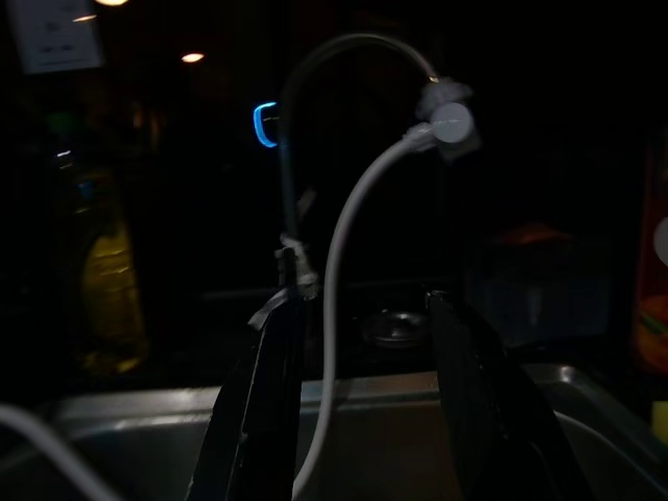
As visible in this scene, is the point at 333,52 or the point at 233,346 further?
the point at 233,346

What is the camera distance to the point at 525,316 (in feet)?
1.39

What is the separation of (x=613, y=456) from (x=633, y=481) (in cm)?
2.0

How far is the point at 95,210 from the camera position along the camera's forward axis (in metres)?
0.42

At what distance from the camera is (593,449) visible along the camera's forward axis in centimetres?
33.5

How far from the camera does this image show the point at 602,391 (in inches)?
14.50

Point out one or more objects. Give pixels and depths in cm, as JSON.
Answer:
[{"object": "tap", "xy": [451, 123], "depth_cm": 30.6}, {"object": "white hose", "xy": [330, 293], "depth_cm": 38.4}]

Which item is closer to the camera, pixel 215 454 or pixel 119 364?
pixel 215 454

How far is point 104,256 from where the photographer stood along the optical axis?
0.43 meters

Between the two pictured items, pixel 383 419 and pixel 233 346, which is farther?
pixel 233 346

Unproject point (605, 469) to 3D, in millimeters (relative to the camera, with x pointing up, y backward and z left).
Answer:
(-175, -321, -207)

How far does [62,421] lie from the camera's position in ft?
1.31

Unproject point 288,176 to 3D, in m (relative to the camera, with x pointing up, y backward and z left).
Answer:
(0.060, -0.405, 0.043)

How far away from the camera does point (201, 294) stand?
0.49m

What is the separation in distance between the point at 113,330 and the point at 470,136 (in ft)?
1.30

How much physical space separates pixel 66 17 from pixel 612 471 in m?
0.62

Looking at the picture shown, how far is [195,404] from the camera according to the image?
0.41 m

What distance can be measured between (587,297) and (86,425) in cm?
50.0
